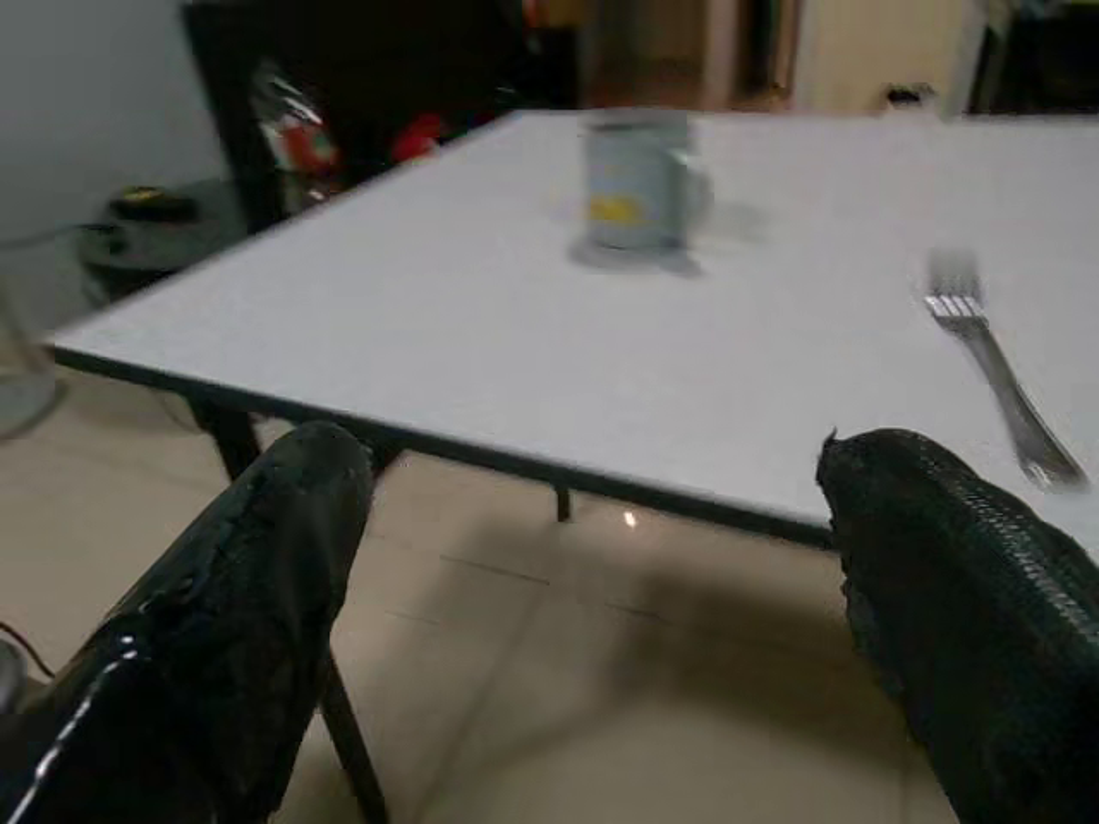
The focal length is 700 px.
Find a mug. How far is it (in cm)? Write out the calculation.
Pixel: (649, 193)
Opposite edges: (588, 181), (708, 181)
Span in the image = 708 - 588 = 120 px
Real span ≈ 7.4 cm
Depth = focal length × real span / span in the image = 700 × 7.4 / 120 = 43.2 cm
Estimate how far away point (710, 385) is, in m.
0.32
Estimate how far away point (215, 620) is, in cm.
6.2
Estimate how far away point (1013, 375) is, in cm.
29.8
